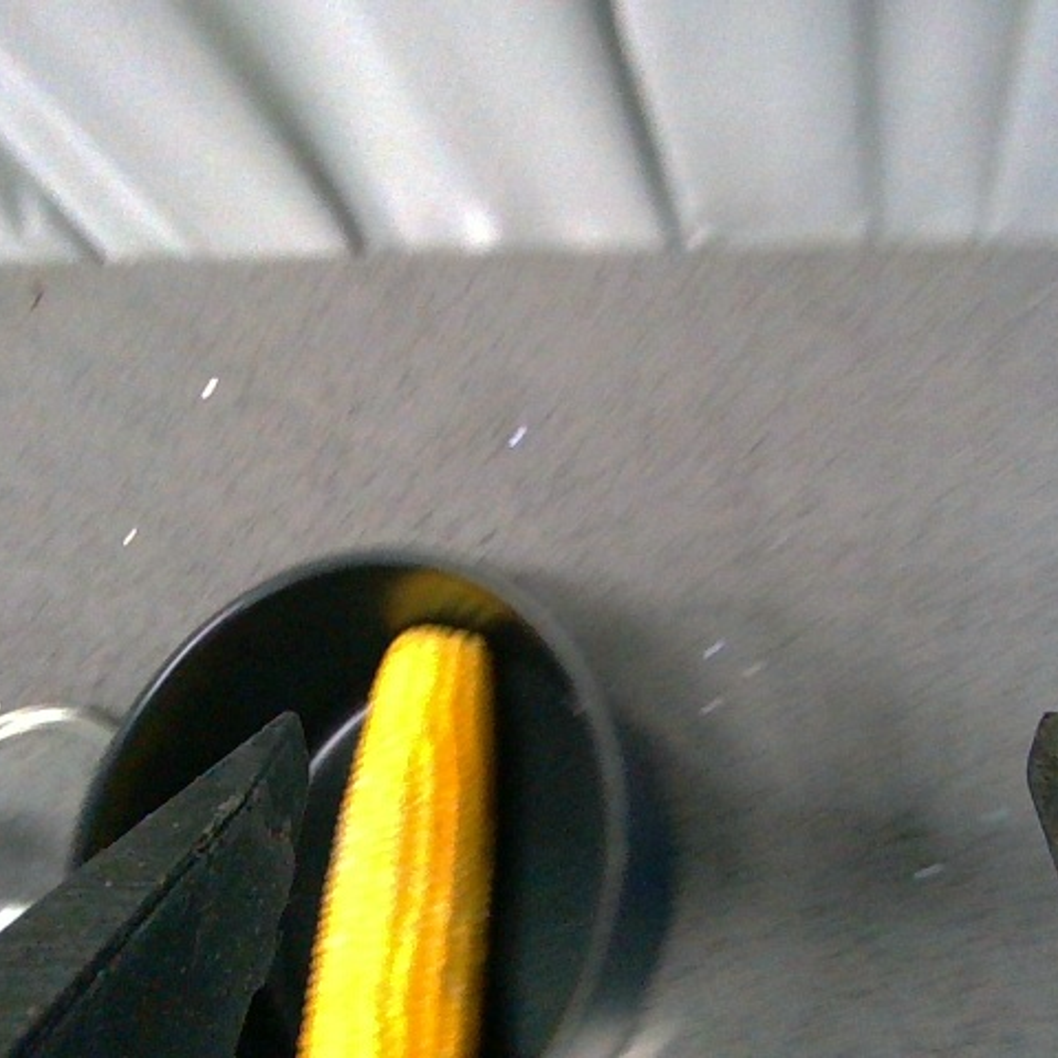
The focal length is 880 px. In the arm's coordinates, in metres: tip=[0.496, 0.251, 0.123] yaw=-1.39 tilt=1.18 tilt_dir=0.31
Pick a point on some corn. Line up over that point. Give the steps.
Corn: pixel (408, 858)
Spot straight below the gripper: (802, 1012)
Error right in the image: about -0.113 m
Error up in the image: about 0.040 m
Image right, in the arm's axes = (cos(yaw), sin(yaw)) = (cos(-1.39), sin(-1.39)) = (0.180, -0.984)
Image up, in the arm's axes = (-sin(yaw), cos(yaw)) = (0.984, 0.180)
Move = error right * image right + error up * image up = -0.113 * (0.180, -0.984) + 0.040 * (0.984, 0.180) = (0.019, 0.118) m
Target = tip + move = (0.496, 0.251) + (0.019, 0.118) = (0.515, 0.369) m
Distance to move = sqrt(0.019^2 + 0.118^2) = 0.120 m
Already lined up (within 0.02 m)? 0.120 >= 0.02, so no
